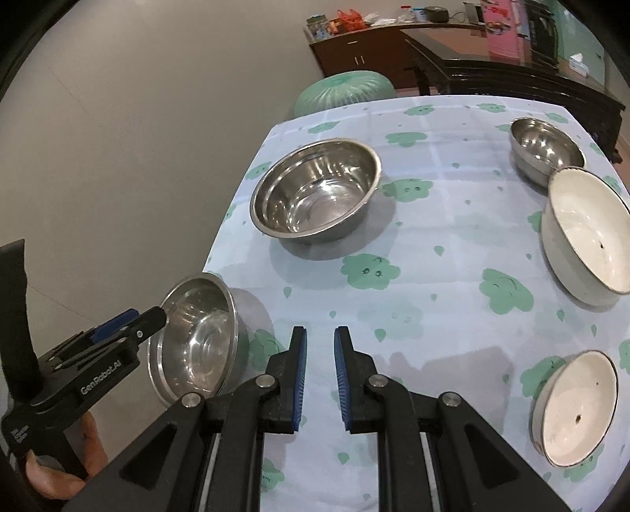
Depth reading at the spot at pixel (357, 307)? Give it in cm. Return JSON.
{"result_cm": 24.7}
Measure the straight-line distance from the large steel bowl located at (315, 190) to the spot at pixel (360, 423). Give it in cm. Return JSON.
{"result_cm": 33.1}
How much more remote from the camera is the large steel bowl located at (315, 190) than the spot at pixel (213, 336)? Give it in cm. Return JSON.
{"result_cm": 5.6}
